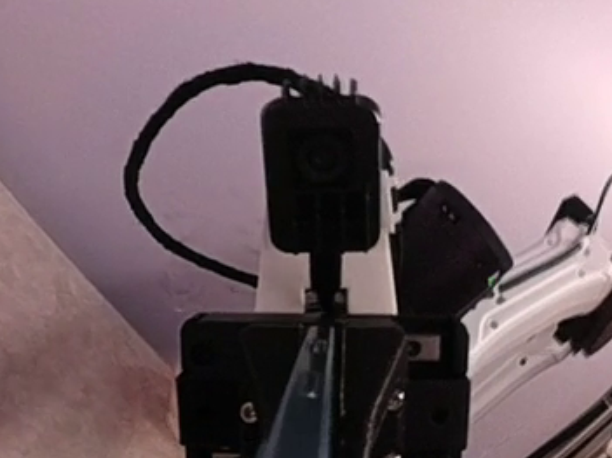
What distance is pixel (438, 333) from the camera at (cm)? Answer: About 20.9 cm from the camera.
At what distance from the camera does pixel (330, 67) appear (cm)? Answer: 72.0 cm from the camera.
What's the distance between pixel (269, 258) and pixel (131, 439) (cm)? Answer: 37.4 cm or so.
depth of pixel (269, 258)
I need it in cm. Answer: Approximately 21.6 cm.
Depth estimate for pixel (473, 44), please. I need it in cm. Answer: It's roughly 70.6 cm from the lens.
